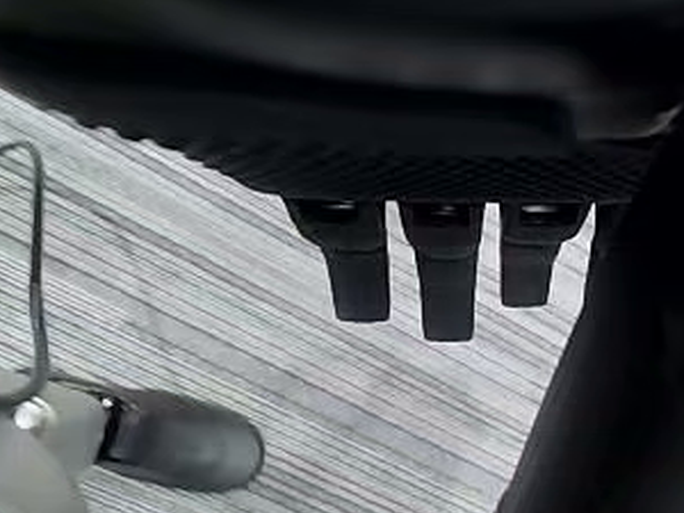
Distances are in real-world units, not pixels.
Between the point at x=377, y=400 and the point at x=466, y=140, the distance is 20.5 in.
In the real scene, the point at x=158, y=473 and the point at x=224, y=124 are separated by 19.1 in, point to point.
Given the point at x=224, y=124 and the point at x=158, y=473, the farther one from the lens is the point at x=158, y=473.
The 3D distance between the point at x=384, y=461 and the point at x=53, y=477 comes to 13.0 in.
